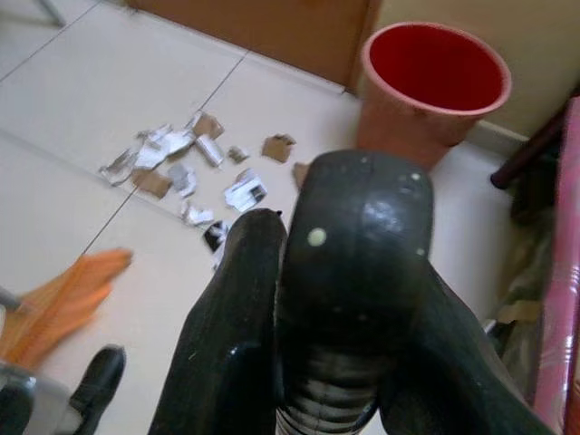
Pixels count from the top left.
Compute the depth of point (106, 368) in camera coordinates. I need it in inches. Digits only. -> 27.0
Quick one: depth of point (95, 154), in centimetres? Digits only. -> 95.9
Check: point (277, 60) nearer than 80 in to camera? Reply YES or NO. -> YES
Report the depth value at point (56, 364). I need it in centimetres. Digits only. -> 71.3
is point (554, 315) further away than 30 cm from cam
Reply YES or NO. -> YES
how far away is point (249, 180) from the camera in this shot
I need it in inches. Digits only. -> 36.4
